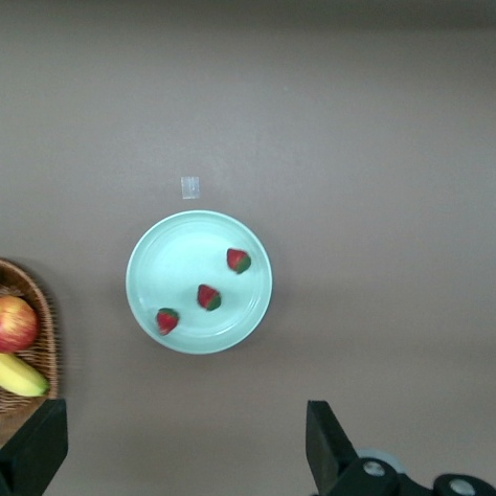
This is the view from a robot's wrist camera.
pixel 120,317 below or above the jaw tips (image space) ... above
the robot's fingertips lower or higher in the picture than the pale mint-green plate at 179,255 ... lower
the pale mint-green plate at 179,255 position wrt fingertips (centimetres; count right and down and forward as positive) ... -4, -3, +41
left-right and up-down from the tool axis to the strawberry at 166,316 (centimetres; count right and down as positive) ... -5, +5
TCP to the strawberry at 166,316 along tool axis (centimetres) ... 38
